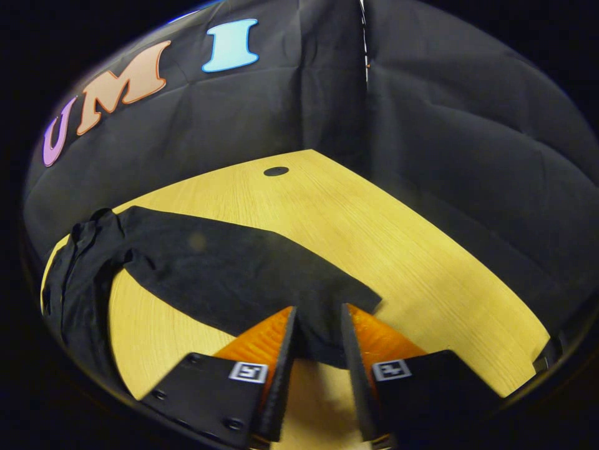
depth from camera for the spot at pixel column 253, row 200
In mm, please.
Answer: The depth is 319 mm.
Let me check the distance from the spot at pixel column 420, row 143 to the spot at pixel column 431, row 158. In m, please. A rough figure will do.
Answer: Best guess: 0.07 m.
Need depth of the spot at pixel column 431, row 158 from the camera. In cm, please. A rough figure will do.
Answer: Approximately 55 cm.
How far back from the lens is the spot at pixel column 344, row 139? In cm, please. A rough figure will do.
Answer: Depth: 67 cm.
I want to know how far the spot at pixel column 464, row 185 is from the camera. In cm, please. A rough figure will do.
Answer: Estimated at 48 cm.
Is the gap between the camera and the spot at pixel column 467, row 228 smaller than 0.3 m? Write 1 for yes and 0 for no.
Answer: 0
